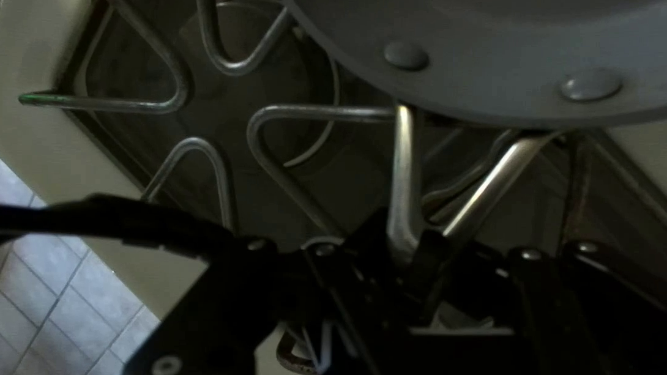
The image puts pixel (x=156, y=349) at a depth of 8.4 centimetres.
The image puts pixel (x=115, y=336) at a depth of 212.4 centimetres.
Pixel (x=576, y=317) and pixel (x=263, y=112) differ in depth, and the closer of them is pixel (x=576, y=317).
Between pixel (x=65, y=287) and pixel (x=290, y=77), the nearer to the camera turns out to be pixel (x=290, y=77).
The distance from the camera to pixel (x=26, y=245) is 209.7 centimetres.
